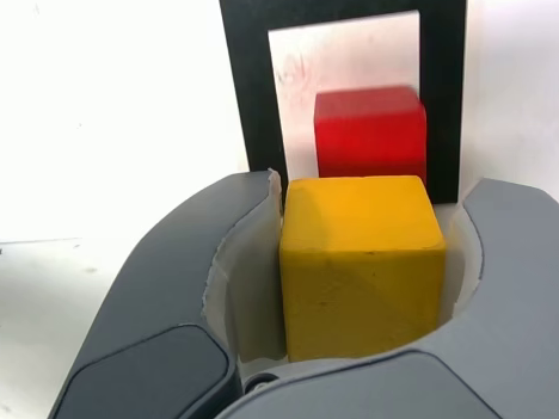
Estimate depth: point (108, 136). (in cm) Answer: Approximately 22.4 centimeters.
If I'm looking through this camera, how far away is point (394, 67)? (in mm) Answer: The depth is 196 millimeters.
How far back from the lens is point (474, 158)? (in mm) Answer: It's roughly 211 millimeters from the lens.
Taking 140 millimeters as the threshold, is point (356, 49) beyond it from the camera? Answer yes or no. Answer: yes
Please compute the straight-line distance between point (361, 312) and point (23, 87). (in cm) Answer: Just about 19.0 centimeters.
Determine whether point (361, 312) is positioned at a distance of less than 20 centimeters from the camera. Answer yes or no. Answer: yes
